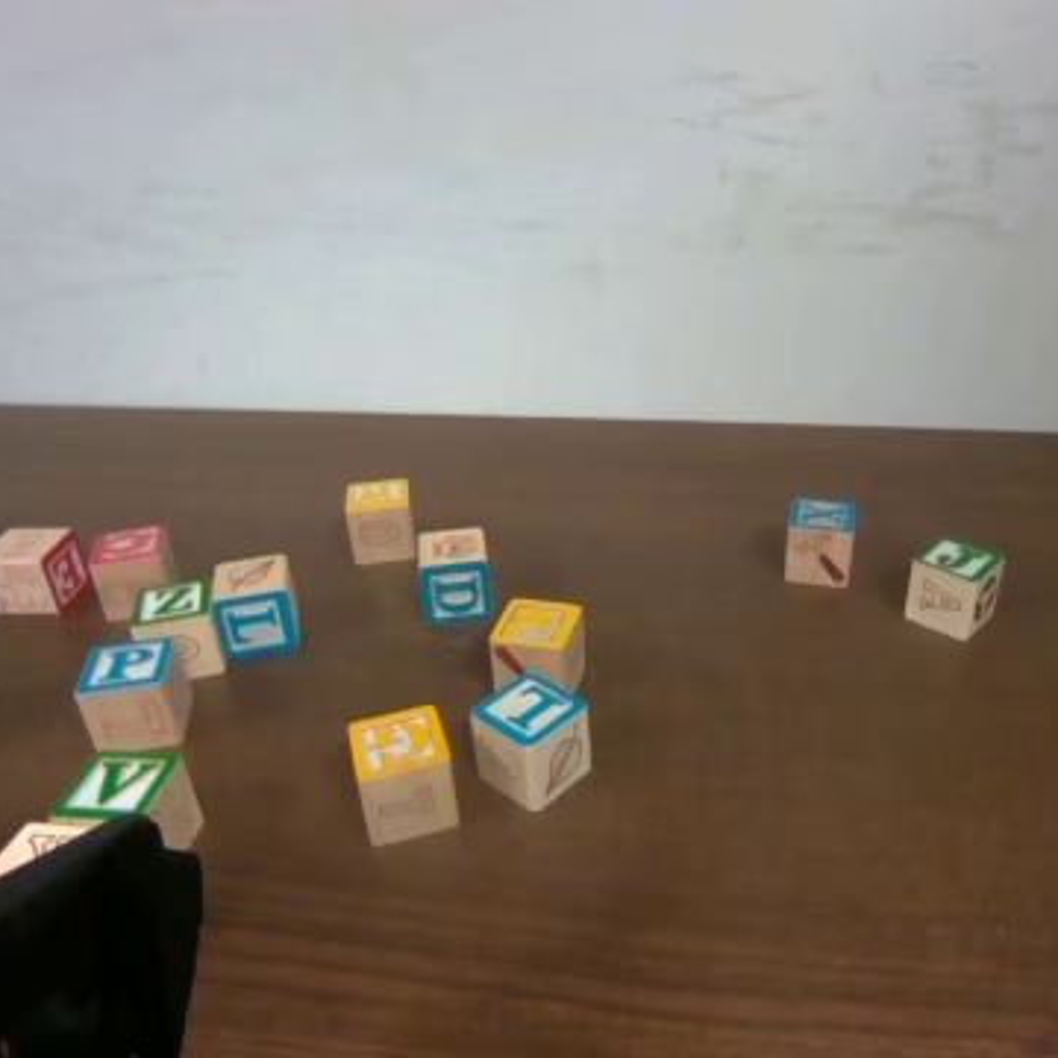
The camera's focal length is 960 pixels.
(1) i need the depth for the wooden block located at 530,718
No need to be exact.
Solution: The camera is separated from the wooden block located at 530,718 by 13 in.
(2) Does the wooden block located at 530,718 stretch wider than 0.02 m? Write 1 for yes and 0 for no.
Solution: 1
